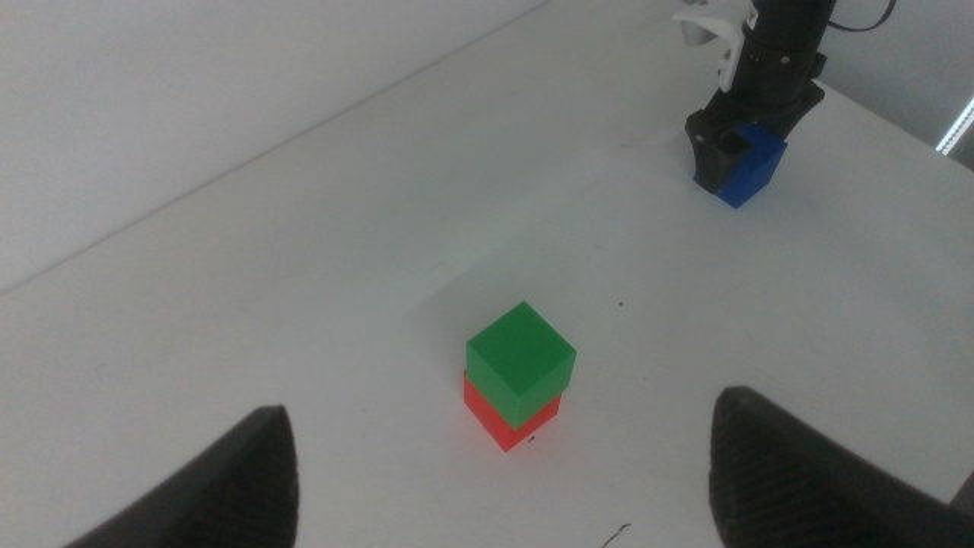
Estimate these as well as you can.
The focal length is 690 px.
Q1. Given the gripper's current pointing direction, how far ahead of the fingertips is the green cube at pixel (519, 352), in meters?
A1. 0.277

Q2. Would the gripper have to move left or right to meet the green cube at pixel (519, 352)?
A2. right

